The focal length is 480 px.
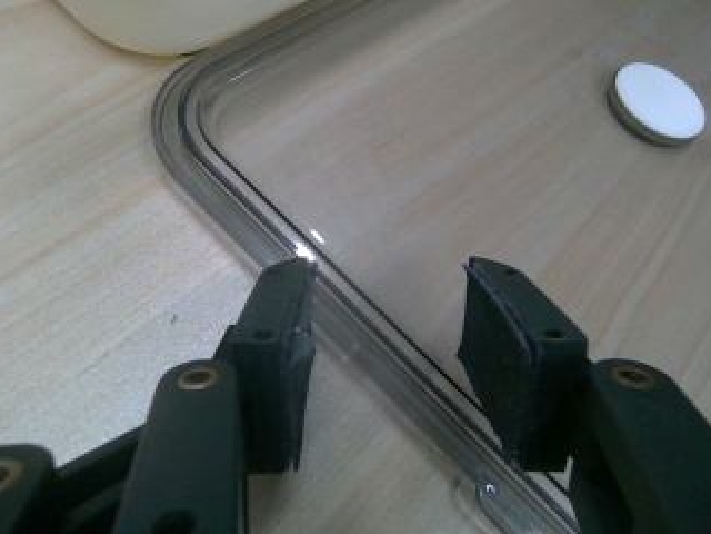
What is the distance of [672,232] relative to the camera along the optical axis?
157 mm

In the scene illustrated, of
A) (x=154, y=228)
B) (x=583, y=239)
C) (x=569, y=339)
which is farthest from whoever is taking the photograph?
(x=583, y=239)

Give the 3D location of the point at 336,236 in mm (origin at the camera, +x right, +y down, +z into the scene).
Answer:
(-5, -8, 125)

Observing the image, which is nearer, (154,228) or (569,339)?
(569,339)

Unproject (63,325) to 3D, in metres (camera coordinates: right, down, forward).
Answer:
(-0.062, 0.012, 0.099)

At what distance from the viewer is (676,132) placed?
168 mm

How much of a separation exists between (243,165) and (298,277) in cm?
5.3

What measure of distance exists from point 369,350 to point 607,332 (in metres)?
0.07

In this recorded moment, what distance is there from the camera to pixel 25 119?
4.60 inches

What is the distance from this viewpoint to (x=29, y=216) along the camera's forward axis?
4.21 inches

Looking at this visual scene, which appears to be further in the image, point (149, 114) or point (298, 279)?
point (149, 114)

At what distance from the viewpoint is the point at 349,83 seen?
14.9 cm

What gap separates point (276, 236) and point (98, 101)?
6.0 centimetres

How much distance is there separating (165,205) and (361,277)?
0.169ft

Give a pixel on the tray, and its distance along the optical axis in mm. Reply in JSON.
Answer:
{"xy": [205, 134], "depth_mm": 128}

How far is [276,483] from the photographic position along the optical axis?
0.10 metres

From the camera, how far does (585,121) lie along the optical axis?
6.69 inches

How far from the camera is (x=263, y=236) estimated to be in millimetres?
120
